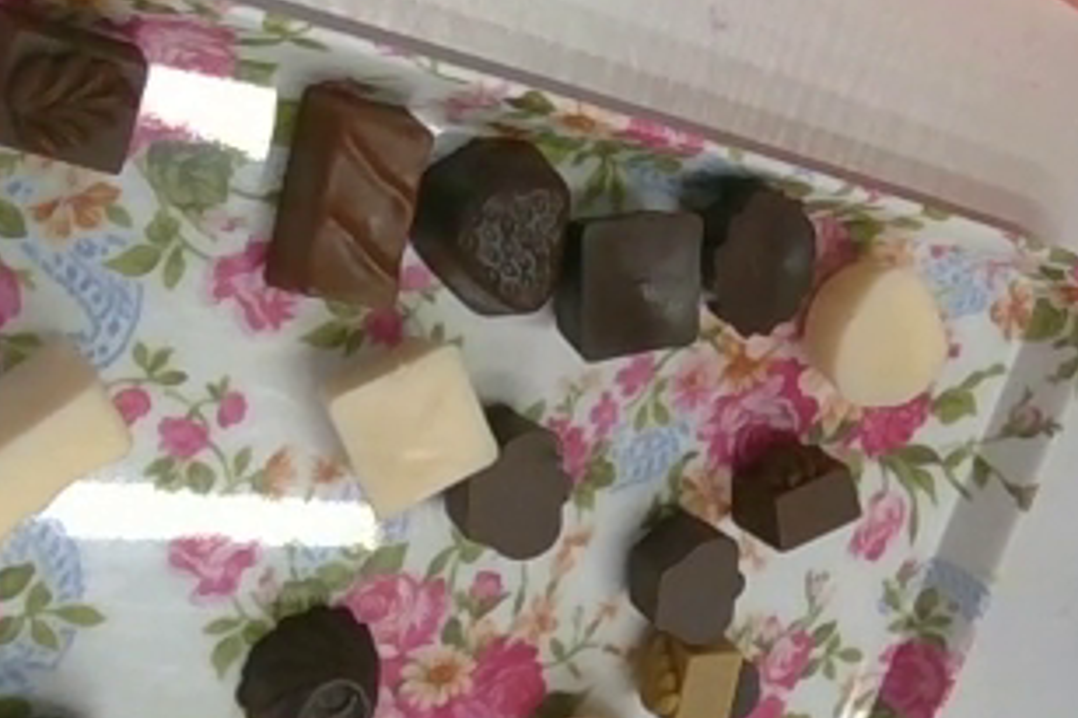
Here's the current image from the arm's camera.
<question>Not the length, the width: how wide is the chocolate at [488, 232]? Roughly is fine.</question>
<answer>Approx. 3 centimetres</answer>
